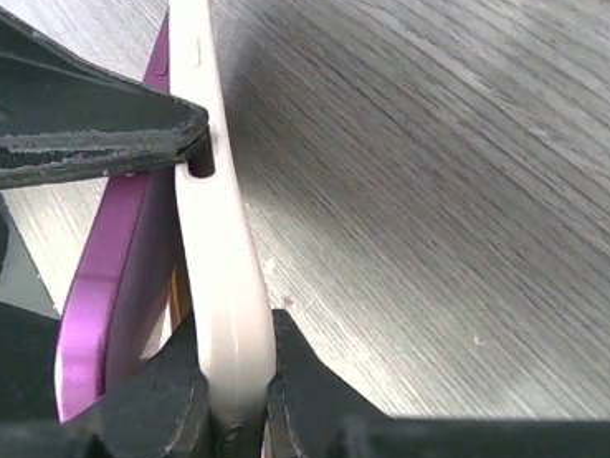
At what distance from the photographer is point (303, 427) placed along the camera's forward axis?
7.8cm

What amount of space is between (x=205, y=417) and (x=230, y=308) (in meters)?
0.02

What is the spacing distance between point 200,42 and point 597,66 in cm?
8.5

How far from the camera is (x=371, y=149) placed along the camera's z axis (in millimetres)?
177

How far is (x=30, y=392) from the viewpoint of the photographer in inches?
6.32

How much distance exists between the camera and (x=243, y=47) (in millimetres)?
213

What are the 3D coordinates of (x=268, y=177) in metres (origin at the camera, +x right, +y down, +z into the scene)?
(-0.012, -0.017, 0.213)

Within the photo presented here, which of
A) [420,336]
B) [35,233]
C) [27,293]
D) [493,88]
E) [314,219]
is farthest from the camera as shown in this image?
[27,293]

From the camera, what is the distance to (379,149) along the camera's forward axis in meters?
0.17

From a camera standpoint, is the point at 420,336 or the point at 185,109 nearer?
the point at 185,109

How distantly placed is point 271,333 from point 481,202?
0.07 meters

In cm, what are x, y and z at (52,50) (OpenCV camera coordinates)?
(-5.2, -3.6, 12.9)

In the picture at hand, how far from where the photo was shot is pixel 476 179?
0.15m

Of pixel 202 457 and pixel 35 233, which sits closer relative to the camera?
pixel 202 457

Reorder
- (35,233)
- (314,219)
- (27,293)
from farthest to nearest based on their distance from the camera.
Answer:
1. (27,293)
2. (35,233)
3. (314,219)

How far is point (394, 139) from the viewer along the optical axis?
0.558ft

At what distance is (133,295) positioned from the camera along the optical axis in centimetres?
10.5

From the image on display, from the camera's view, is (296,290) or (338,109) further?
(296,290)

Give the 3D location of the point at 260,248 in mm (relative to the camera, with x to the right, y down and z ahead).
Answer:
(-16, 7, 223)

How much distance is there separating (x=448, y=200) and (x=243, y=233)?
7.0 centimetres

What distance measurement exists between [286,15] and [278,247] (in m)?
0.07

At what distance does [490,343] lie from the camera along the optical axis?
0.515ft

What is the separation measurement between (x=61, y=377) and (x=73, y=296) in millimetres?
12
